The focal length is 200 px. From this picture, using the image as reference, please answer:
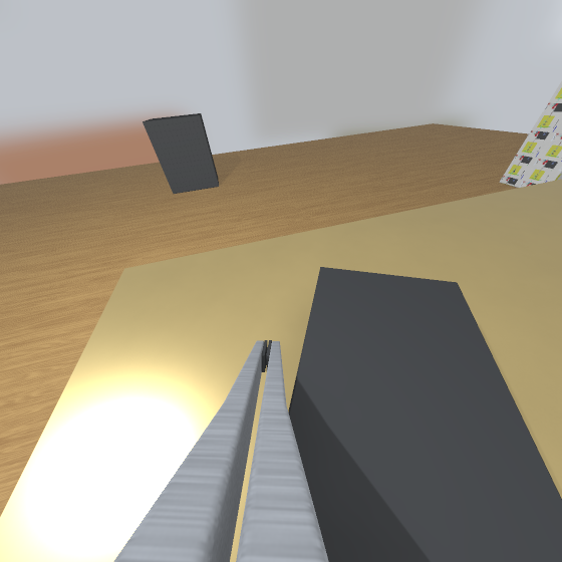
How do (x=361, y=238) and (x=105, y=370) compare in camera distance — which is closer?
(x=105, y=370)

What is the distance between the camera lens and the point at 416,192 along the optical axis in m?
1.820

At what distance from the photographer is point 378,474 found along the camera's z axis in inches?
2.54

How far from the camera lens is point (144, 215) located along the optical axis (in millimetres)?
1906

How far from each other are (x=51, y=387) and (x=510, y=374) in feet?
4.067

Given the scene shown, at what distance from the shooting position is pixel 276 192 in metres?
2.085

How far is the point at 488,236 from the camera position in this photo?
0.227 m

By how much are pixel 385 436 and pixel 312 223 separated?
1.568 metres

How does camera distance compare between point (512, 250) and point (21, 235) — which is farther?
point (21, 235)

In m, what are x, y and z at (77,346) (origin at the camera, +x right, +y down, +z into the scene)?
(-0.891, 0.288, 0.890)

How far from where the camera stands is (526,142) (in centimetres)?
161.8

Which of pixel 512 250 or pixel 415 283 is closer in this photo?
pixel 415 283

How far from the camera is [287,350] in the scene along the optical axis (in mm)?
145

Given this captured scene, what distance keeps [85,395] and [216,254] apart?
0.161 metres

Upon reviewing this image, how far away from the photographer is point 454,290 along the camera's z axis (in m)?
0.117

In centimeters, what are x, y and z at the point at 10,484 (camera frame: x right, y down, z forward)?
(-76.1, 57.2, 57.1)

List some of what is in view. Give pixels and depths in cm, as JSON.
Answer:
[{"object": "box", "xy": [414, 431], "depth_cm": 7.2}]

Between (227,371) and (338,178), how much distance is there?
2.532m
